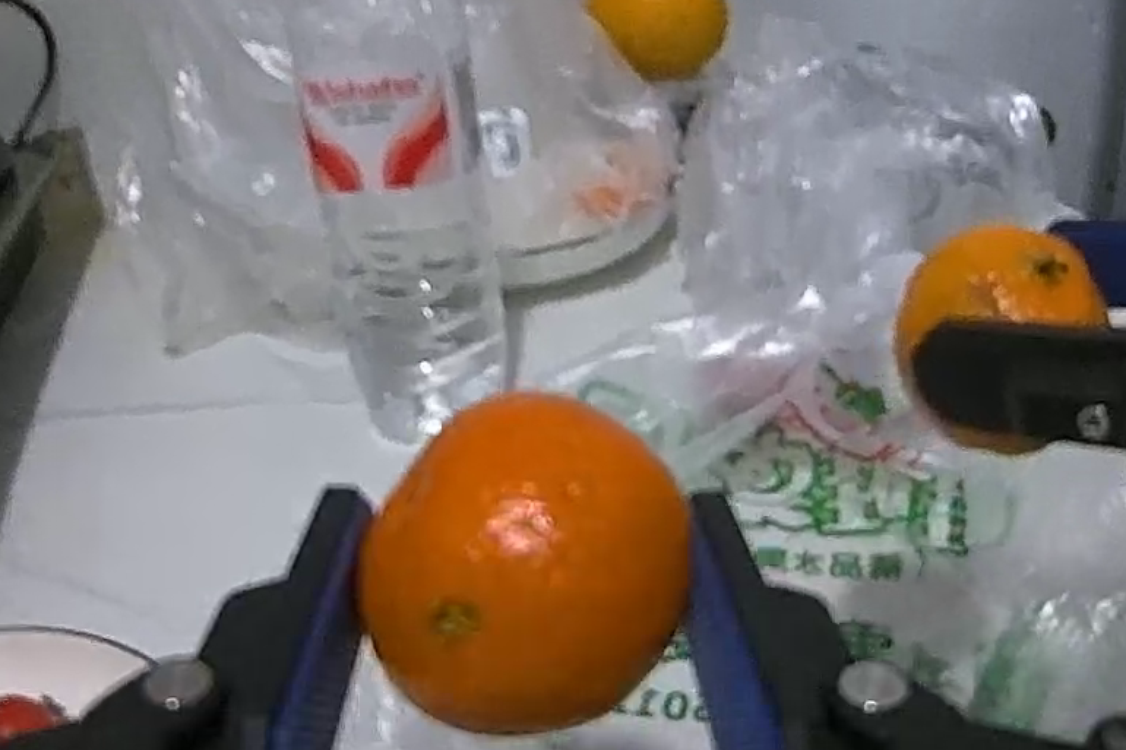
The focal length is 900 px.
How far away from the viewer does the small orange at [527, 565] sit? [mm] 94 millimetres
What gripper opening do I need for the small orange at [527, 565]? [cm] 3.7 centimetres
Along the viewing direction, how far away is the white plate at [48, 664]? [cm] 22.7 centimetres
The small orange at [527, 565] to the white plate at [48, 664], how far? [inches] 8.3 inches
